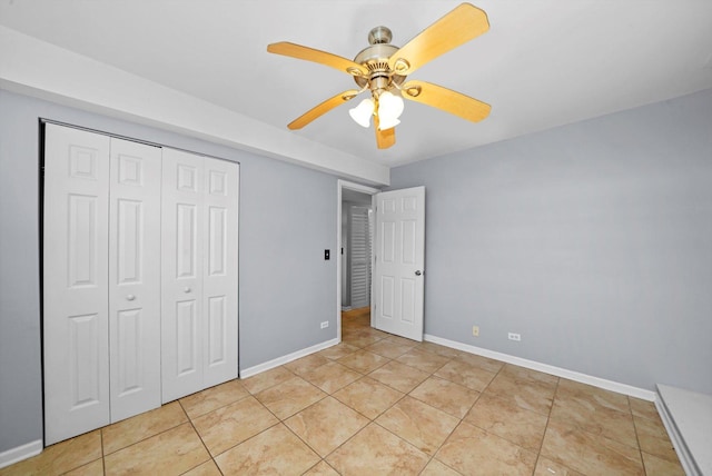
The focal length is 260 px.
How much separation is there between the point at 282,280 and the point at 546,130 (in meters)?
3.20

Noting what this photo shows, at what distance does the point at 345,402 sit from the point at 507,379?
1.60 meters

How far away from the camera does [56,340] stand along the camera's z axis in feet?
5.47

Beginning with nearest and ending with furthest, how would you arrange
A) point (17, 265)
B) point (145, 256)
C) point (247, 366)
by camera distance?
point (17, 265)
point (145, 256)
point (247, 366)

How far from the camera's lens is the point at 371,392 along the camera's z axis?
2.30m

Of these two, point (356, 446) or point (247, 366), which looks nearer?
point (356, 446)

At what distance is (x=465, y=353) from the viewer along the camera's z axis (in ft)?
10.3

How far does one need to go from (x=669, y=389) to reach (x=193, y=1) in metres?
4.10

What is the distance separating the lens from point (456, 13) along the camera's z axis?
0.81 m

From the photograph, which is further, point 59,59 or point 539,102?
point 539,102

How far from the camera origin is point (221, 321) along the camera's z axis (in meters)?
2.40

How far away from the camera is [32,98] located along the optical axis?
1601 millimetres

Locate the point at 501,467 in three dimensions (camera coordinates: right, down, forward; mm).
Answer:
(856, 1355, 1525)

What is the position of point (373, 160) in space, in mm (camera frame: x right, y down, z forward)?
(244, -1096, 3666)

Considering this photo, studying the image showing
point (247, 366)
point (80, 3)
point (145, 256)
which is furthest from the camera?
point (247, 366)

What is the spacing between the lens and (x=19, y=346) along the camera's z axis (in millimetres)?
1554

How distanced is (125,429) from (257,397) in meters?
0.87

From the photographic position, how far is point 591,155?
2.43 m

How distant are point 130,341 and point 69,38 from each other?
1.98 m

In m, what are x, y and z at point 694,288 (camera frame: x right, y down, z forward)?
(2.64, 0.39, 2.02)

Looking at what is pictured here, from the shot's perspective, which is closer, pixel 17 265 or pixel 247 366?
pixel 17 265

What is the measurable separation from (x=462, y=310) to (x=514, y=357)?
0.70 metres

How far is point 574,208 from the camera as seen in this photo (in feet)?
8.23
